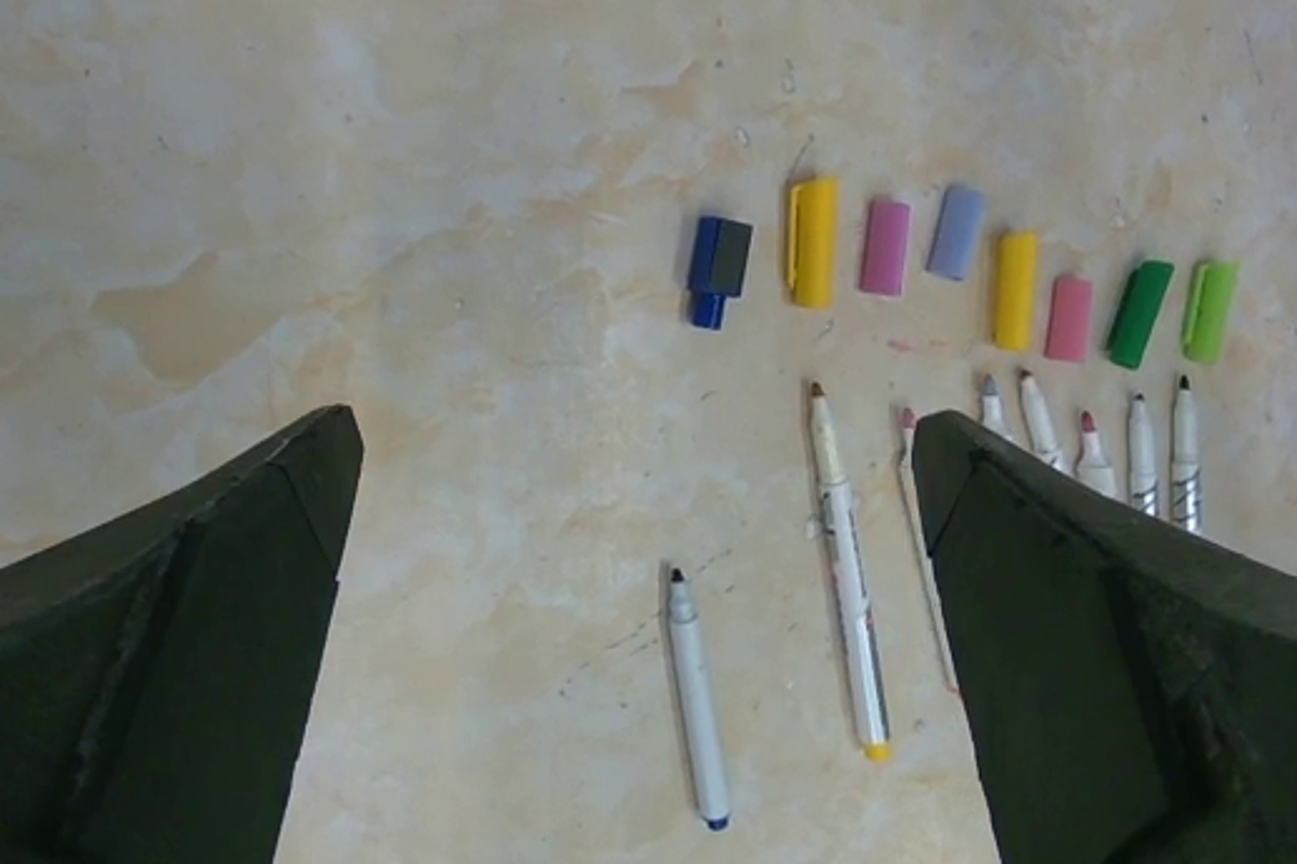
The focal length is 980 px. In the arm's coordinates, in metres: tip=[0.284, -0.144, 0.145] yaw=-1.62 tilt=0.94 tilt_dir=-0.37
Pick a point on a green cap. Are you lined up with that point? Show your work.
Green cap: at (1213, 284)
Going straight down, the gripper lands at: (455, 384)
Gap right in the image ≈ 0.302 m
Gap up in the image ≈ 0.030 m
Image right, in the arm's axes = (cos(yaw), sin(yaw)) = (cos(-1.62), sin(-1.62)) = (-0.049, -0.999)
Image up, in the arm's axes = (-sin(yaw), cos(yaw)) = (0.999, -0.049)
Move = gap right * image right + gap up * image up = 0.302 * (-0.049, -0.999) + 0.030 * (0.999, -0.049) = (0.015, -0.303) m
Target = tip + move = (0.284, -0.144) + (0.015, -0.303) = (0.299, -0.447) m
Distance to move = sqrt(0.015^2 + (-0.303)^2) = 0.303 m
Lined up (within 0.02 m)? 0.303 >= 0.02, so no
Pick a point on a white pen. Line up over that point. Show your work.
White pen: at (867, 699)
Going straight down, the gripper lands at: (455, 384)
Gap right in the image ≈ 0.141 m
Gap up in the image ≈ -0.111 m
Image right, in the arm's axes = (cos(yaw), sin(yaw)) = (cos(-1.62), sin(-1.62)) = (-0.049, -0.999)
Image up, in the arm's axes = (-sin(yaw), cos(yaw)) = (0.999, -0.049)
Move = gap right * image right + gap up * image up = 0.141 * (-0.049, -0.999) + (-0.111) * (0.999, -0.049) = (-0.118, -0.135) m
Target = tip + move = (0.284, -0.144) + (-0.118, -0.135) = (0.166, -0.279) m
Distance to move = sqrt((-0.118)^2 + (-0.135)^2) = 0.179 m
Lined up to begin with (within 0.02 m)? 0.179 >= 0.02, so no
